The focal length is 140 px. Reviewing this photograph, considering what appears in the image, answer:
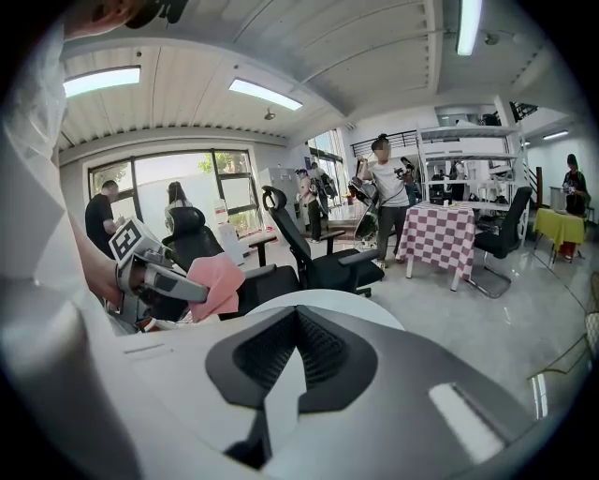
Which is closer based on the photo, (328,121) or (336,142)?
(328,121)

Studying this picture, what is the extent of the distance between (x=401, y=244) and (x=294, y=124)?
3.482m

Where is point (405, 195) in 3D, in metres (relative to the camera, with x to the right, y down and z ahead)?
(1.236, -0.483, 1.365)

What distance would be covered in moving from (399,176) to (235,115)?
9.643 feet

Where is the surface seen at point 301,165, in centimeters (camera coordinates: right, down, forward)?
(11.1, -227.7, 419.2)

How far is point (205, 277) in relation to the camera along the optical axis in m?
0.188

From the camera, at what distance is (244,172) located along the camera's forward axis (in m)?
3.179

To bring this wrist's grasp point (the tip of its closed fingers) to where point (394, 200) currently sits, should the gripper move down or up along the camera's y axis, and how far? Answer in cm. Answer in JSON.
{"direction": "up", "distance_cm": 47.9}

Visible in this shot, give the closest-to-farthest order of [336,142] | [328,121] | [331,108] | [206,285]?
[206,285] → [331,108] → [328,121] → [336,142]

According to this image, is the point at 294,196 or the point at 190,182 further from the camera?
the point at 294,196

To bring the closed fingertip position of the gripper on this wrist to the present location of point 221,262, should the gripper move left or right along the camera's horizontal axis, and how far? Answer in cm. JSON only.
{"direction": "left", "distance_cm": 11.2}

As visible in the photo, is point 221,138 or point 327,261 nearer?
point 327,261

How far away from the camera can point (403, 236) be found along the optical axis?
48.26 inches

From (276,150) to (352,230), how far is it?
289.3cm

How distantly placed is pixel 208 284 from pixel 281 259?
228.9cm

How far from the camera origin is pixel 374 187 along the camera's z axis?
4.845 ft

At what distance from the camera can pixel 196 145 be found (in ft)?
7.124

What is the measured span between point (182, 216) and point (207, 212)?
2.253 m

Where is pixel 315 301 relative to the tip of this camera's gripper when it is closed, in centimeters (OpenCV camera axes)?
(6.5, 15.7, 33.4)

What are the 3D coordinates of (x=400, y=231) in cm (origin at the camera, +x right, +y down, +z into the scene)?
(125.1, -7.8, 152.1)

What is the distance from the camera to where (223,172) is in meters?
2.803

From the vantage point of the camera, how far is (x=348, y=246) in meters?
2.623

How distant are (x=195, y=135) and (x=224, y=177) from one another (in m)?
1.078

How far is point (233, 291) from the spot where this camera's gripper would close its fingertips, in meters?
0.125

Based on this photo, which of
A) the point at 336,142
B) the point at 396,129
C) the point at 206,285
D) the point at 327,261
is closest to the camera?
the point at 206,285

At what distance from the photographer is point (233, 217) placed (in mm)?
3085

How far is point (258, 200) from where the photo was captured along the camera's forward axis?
3.454m
